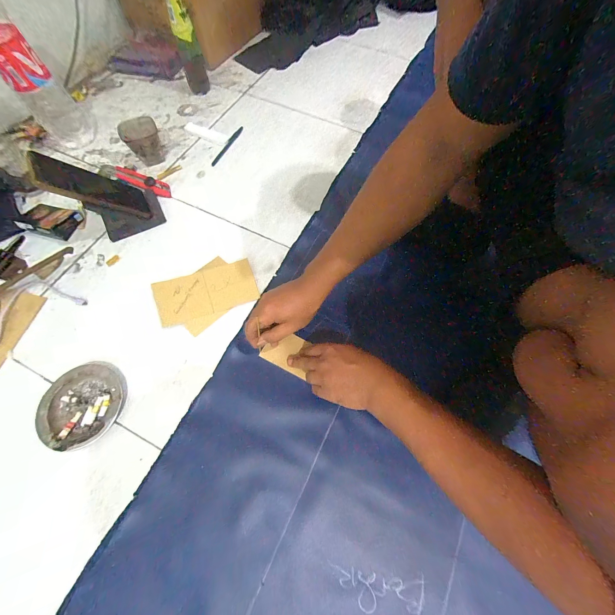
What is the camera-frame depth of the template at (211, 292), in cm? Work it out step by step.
Edge pixels: (158, 316), (254, 277)
Physical span across the line of sight ~ 18.8 cm
Span in the image = sqrt((254 - 158)**2 + (316 - 277)**2) = 104 px
Focal length ~ 260 px
Distance = focal length * physical span / span in the image = 260 * 18.8 / 104 = 47.0 cm
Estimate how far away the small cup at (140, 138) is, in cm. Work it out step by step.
Edge pixels: (133, 117), (149, 166)
Physical span across the line of sight ~ 11.4 cm
Span in the image = sqrt((149 - 133)**2 + (166 - 117)**2) = 52 px
Distance = focal length * physical span / span in the image = 260 * 11.4 / 52 = 57.0 cm
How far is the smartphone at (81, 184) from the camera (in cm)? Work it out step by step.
Edge pixels: (27, 166), (150, 209)
Physical span across the line of sight ~ 23.2 cm
Span in the image = sqrt((150 - 27)**2 + (209 - 166)**2) = 130 px
Distance = focal length * physical span / span in the image = 260 * 23.2 / 130 = 46.4 cm
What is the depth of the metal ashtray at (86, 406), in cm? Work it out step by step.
Edge pixels: (37, 406), (124, 406)
Physical span across the line of sight ~ 13.0 cm
Span in the image = 124 - 37 = 87 px
Distance = focal length * physical span / span in the image = 260 * 13.0 / 87 = 38.9 cm
